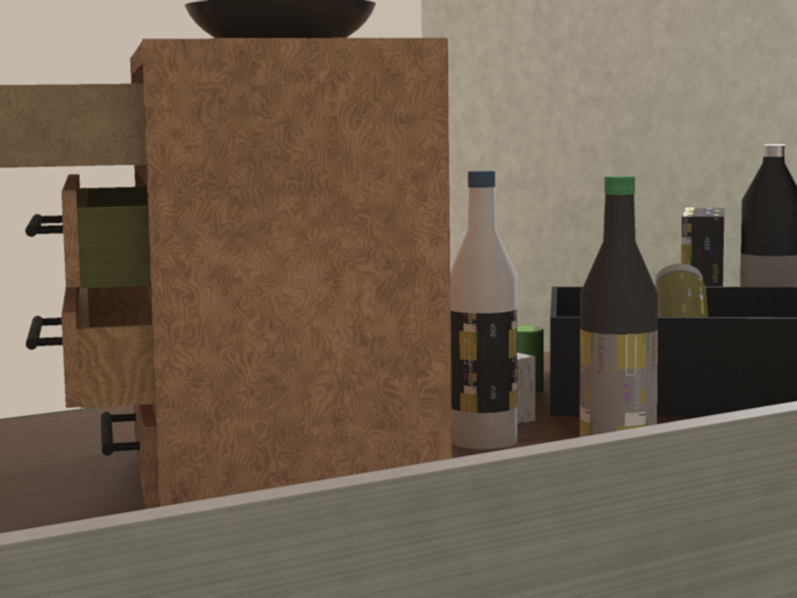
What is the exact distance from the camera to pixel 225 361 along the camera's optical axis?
1.193m

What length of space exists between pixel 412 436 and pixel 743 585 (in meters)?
0.347

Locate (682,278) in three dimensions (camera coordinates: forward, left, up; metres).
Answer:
(1.796, -0.363, 0.026)

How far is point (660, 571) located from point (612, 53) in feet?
18.128

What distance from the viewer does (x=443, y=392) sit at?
1.237 metres

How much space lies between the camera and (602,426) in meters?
1.382

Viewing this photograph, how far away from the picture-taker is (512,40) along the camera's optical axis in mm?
6728

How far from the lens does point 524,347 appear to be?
1.825m

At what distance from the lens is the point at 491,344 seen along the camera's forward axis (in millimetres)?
1526

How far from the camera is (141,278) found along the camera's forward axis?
3.930ft

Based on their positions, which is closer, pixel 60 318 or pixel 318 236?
pixel 318 236

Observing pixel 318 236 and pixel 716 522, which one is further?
pixel 318 236

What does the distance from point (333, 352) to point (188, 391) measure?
0.419 feet

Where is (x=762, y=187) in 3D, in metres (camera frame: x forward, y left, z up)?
(2.010, -0.520, 0.159)

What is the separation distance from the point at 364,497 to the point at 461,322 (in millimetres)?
724

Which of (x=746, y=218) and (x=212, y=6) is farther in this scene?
(x=746, y=218)

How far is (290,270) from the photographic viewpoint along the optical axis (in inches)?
47.04
